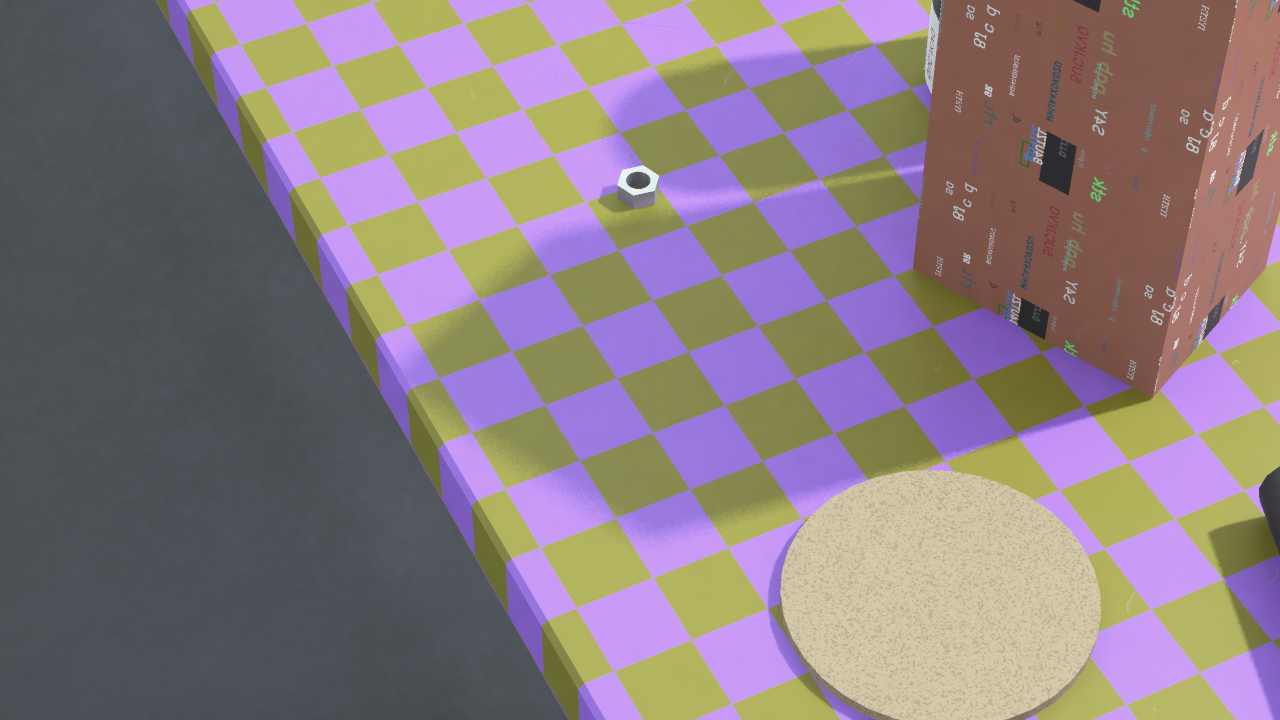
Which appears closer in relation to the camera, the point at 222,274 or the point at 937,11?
the point at 937,11

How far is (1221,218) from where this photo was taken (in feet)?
2.699

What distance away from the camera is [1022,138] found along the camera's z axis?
0.822 metres

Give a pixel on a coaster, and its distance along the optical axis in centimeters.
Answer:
(940,599), 80.0 centimeters

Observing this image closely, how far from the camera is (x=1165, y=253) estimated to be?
812 millimetres

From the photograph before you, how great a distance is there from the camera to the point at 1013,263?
0.860m

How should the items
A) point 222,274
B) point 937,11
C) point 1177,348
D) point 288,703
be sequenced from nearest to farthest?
point 1177,348 → point 937,11 → point 288,703 → point 222,274

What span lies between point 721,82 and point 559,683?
0.824ft

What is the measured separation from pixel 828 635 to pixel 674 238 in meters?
0.171

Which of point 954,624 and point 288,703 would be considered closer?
point 954,624

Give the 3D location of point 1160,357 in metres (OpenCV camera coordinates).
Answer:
(0.162, -0.001, 0.842)

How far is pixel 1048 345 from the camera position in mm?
872

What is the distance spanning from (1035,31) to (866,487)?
0.147 meters

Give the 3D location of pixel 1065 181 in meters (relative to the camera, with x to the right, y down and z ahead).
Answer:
(0.129, -0.054, 0.821)

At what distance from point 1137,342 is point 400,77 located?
281 millimetres

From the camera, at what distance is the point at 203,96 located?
1998mm

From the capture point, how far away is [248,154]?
964 mm

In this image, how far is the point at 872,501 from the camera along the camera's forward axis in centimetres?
82.4
